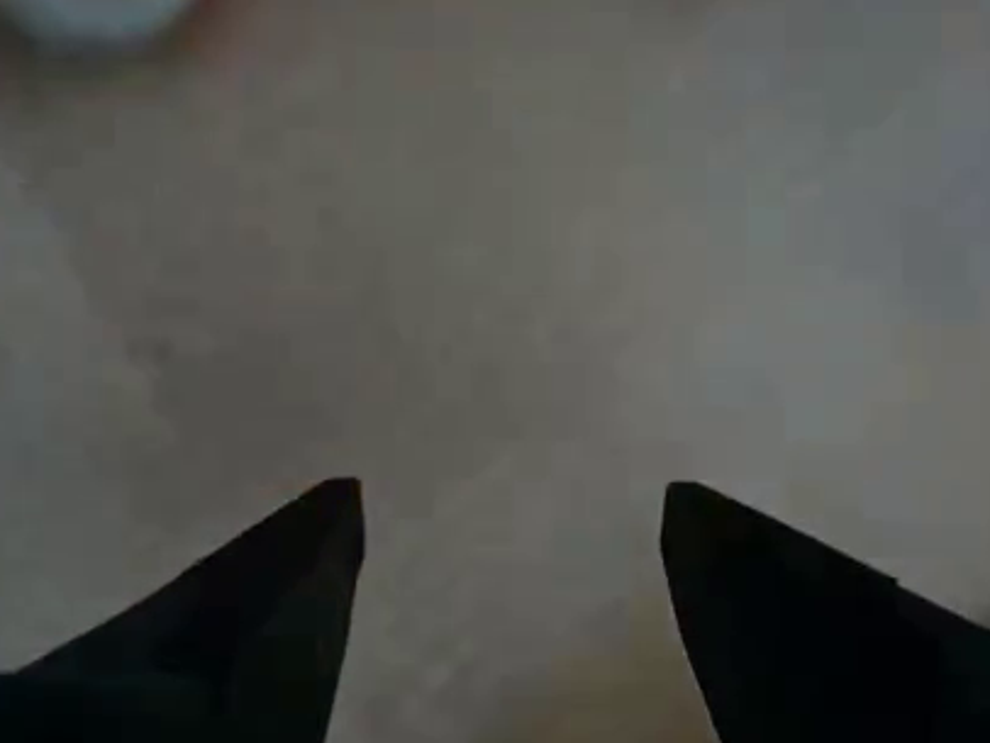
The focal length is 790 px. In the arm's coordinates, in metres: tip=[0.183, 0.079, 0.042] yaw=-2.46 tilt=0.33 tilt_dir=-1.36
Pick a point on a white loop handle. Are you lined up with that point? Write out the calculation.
White loop handle: pixel (79, 15)
Where the gripper would land: (452, 454)
Offset right in the picture ≈ -0.068 m
Offset up in the picture ≈ 0.080 m
Picture right, in the arm's axes = (cos(yaw), sin(yaw)) = (cos(-2.46), sin(-2.46)) = (-0.777, -0.630)
Picture up, in the arm's axes = (-sin(yaw), cos(yaw)) = (0.630, -0.777)
Move = offset right × picture right + offset up × picture up = -0.068 × (-0.777, -0.630) + 0.080 × (0.630, -0.777) = (0.103, -0.019) m
Target = tip + move = (0.183, 0.079) + (0.103, -0.019) = (0.286, 0.060) m
Distance to move = √(0.103² + (-0.019)²) = 0.105 m
Lined up (within 0.02 m)? 0.105 ≥ 0.02, so no
